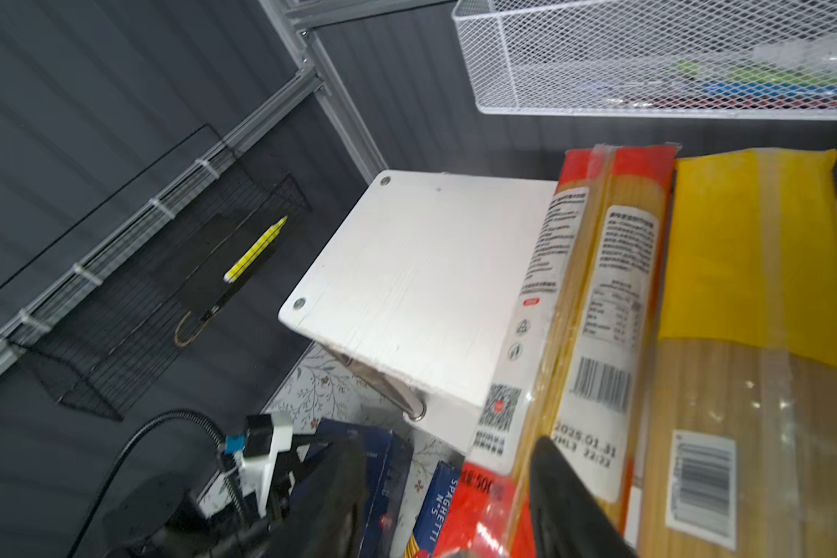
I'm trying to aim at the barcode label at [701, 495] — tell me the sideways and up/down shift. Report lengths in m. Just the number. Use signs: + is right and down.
0.107, 0.069

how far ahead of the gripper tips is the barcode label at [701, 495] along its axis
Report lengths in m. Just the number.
0.031

